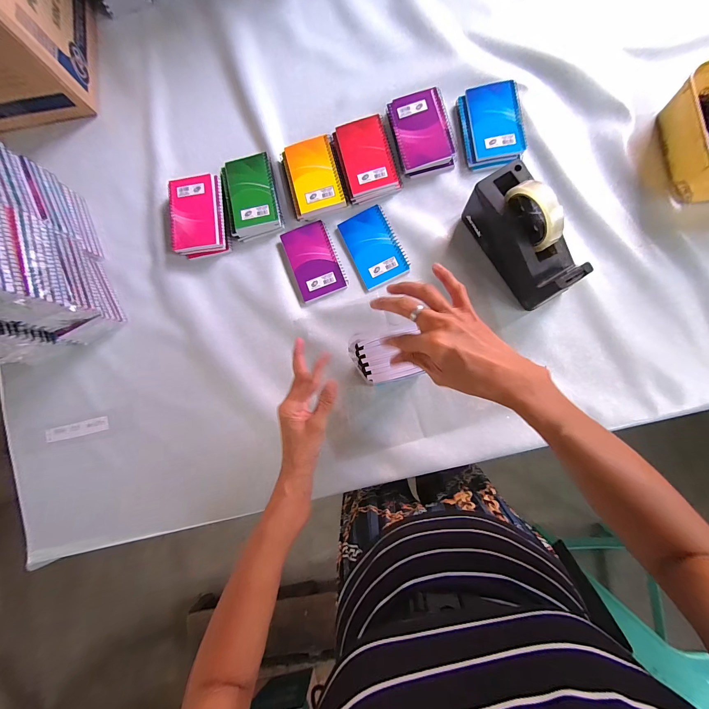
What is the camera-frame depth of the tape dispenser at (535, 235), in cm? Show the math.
Opposite edges: (488, 175), (565, 290)
Actual span across the view ≈ 20.8 cm
Apparent span = √((565 - 488)² + (290 - 175)²) = 138 px
Focal length ≈ 310 px
Distance = focal length × actual span / apparent span = 310 × 20.8 / 138 = 46.7 cm
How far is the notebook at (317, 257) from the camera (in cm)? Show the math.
Opposite edges: (297, 227), (326, 296)
Actual span across the view ≈ 13.0 cm
Apparent span = √((326 - 297)² + (296 - 227)²) = 75 px
Distance = focal length × actual span / apparent span = 310 × 13.0 / 75 = 53.7 cm
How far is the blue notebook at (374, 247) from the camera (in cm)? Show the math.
Opposite edges: (356, 214), (389, 281)
Actual span across the view ≈ 13.2 cm
Apparent span = √((389 - 356)² + (281 - 214)²) = 75 px
Distance = focal length × actual span / apparent span = 310 × 13.2 / 75 = 54.6 cm
